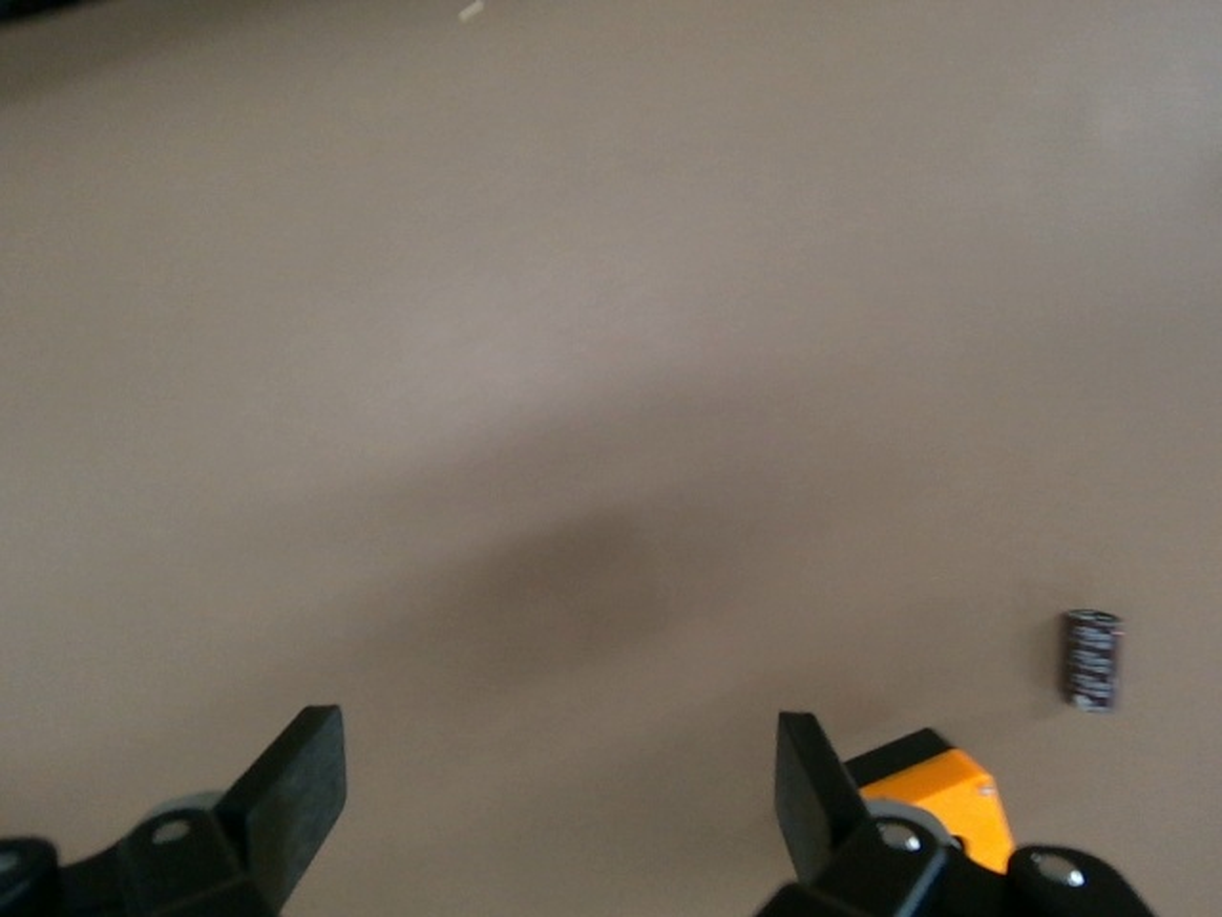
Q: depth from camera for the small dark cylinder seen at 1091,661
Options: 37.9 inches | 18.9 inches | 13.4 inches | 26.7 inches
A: 18.9 inches
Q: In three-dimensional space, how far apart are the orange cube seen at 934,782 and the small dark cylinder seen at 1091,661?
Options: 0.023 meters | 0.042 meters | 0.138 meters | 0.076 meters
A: 0.138 meters
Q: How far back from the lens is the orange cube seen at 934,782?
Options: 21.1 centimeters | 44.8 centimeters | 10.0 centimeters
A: 44.8 centimeters
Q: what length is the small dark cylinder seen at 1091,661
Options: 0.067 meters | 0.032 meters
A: 0.067 meters
